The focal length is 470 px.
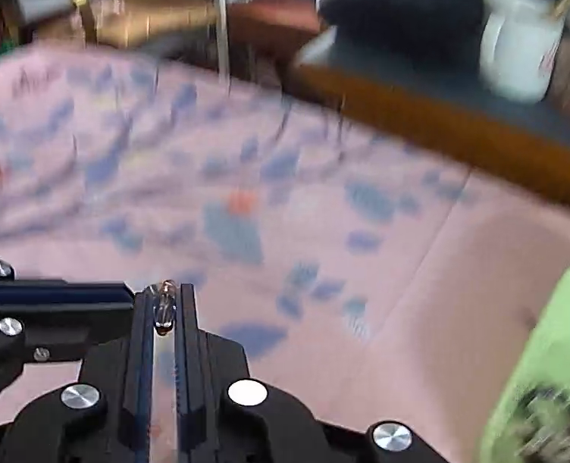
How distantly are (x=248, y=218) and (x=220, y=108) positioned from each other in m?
0.163

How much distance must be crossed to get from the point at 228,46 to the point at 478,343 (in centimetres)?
163.7

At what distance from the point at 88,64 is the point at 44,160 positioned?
21.9 centimetres

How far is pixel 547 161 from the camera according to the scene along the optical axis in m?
0.379

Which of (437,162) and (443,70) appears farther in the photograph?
(443,70)

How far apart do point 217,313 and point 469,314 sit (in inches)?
6.47

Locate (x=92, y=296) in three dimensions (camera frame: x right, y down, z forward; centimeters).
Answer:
(-6.3, 2.3, 14.5)

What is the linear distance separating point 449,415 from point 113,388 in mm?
212

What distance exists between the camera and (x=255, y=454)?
0.243ft

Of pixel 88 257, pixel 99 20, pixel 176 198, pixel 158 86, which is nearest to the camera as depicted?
pixel 88 257

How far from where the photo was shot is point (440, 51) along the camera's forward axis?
0.424m

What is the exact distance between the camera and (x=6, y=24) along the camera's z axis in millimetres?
1319

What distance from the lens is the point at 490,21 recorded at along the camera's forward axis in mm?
365

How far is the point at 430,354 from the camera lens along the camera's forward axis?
26.6 centimetres

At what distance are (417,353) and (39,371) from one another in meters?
0.222

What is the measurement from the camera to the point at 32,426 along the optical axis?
0.064 m

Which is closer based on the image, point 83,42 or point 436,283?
point 436,283

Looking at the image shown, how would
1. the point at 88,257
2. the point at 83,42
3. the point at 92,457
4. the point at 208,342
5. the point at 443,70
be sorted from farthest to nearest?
1. the point at 83,42
2. the point at 443,70
3. the point at 88,257
4. the point at 208,342
5. the point at 92,457

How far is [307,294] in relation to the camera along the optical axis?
29.3 cm

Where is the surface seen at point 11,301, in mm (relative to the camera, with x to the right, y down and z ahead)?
(-85, 24, 129)

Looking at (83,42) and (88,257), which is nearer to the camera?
(88,257)

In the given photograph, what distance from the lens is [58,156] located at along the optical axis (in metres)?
0.385

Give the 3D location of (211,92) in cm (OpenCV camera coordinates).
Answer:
(-7.5, -14.7, 47.2)
